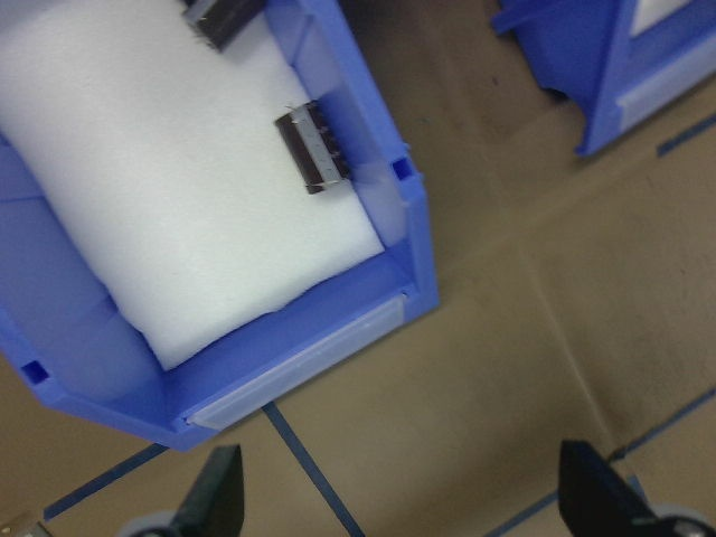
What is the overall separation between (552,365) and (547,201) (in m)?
0.14

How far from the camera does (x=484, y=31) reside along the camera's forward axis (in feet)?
1.23

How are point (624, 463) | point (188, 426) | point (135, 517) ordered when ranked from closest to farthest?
point (188, 426), point (135, 517), point (624, 463)

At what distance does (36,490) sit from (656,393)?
0.51 metres

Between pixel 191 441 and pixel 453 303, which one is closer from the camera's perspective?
pixel 191 441

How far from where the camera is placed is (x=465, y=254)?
40.6 centimetres

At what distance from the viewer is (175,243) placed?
336mm

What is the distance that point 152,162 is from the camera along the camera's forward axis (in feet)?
1.07

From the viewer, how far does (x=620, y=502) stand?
0.366ft

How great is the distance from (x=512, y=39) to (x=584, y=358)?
26.6cm

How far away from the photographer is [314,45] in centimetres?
24.6

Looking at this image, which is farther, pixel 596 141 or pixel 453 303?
pixel 453 303

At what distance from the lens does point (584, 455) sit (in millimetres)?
132

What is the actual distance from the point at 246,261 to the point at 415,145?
0.488ft

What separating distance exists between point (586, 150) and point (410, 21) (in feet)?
0.50

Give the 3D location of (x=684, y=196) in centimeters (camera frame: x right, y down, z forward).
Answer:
(26.9, -6.0, 43.1)

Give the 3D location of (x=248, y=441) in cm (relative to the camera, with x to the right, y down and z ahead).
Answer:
(-8.8, 13.5, 40.2)

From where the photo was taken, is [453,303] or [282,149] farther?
[453,303]

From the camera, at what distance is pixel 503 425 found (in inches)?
17.38

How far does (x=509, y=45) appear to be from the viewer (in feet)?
1.25

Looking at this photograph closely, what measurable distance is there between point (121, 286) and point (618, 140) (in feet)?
1.26

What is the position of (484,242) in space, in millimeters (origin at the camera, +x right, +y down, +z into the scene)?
(96, -20, 407)

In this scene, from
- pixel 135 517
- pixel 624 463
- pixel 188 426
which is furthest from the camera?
pixel 624 463
